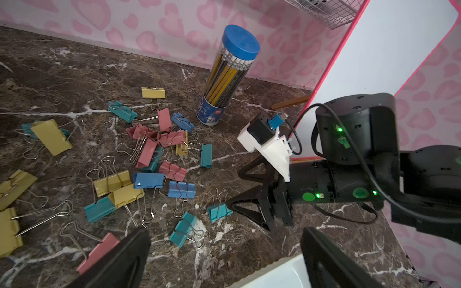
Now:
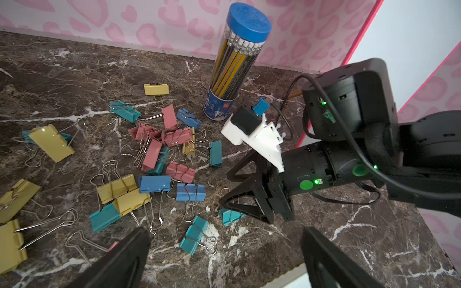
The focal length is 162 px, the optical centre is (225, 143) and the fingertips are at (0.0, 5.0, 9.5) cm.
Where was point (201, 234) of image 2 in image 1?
[190, 228]
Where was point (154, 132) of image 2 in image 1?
[150, 132]
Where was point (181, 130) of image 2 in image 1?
[175, 132]
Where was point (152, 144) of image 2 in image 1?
[147, 144]
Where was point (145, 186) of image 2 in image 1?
[139, 182]
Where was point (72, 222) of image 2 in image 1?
[67, 213]
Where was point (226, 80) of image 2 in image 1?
[219, 90]
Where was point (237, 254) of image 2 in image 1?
[222, 248]
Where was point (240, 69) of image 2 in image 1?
[231, 80]
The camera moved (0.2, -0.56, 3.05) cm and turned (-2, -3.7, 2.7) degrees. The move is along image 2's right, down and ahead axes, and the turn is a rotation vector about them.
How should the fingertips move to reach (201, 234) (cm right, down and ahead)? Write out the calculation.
In image 1: (190, 228)
Lens distortion: small
Without the rotation = (190, 228) rotated by (2, 3.7, -2.7) degrees = (205, 221)
Disparity in y = 221 − 234 = -13 px
Pixels from centre = 221 − 143 = 78 px
Depth = (focal length × move down − pixels from centre × move ahead) / disparity = (162 × (-0.56) − 78 × 3.05) / (-13) = (-90.72 − 237.9) / (-13) = -328.62 / (-13) = 25.3 cm
Right of the camera ≈ -3.7 cm
Down from the camera ≈ 13.3 cm
From the fingertips = (right, down, depth) − fingertips = (-3.7, 13.3, 25.3) − (0.0, 5.0, 9.5) = (-3.7, 8.3, 15.8) cm
Between the fingers? no
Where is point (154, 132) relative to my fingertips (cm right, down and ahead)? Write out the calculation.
In image 1: (150, 132)
Lens distortion: small
Without the rotation = (150, 132) rotated by (2, 3.7, -2.7) degrees = (162, 130)
Disparity in x = 162 − 154 = 8 px, too small to triangulate
Depth by eye ≈ 28.2 cm
Right of the camera = (x − centre x) × depth / focal length = (154 − 225) × 28.2 / 162 = -12.4 cm
Down from the camera = (y − centre y) × depth / focal length = (132 − 143) × 28.2 / 162 = -1.9 cm
From the fingertips = (right, down, depth) − fingertips = (-12.4, -1.9, 28.2) − (0.0, 5.0, 9.5) = (-12.4, -6.9, 18.7) cm
Between the fingers? no
